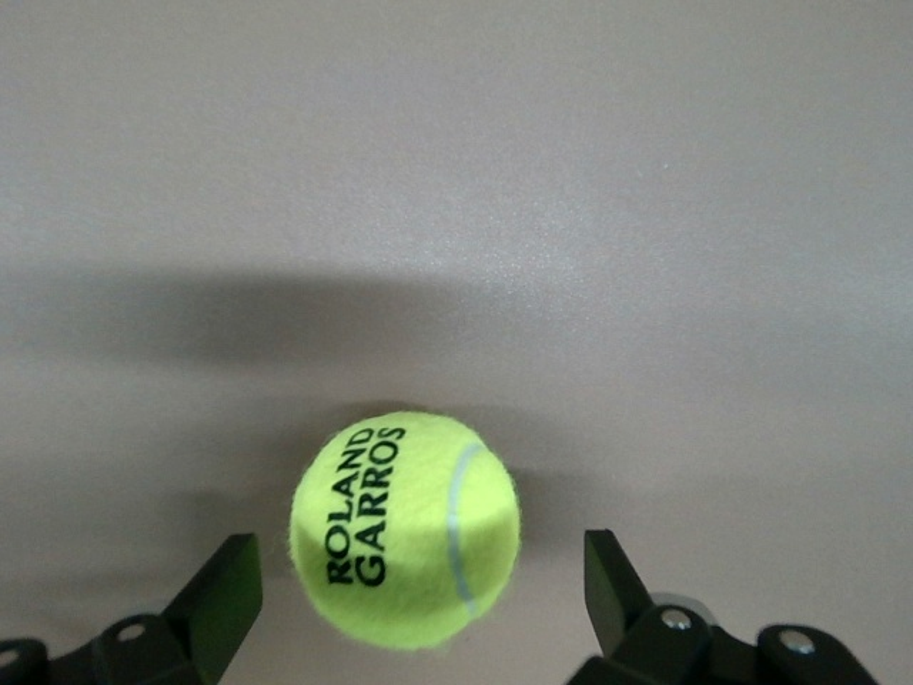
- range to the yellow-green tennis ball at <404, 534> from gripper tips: 3 cm
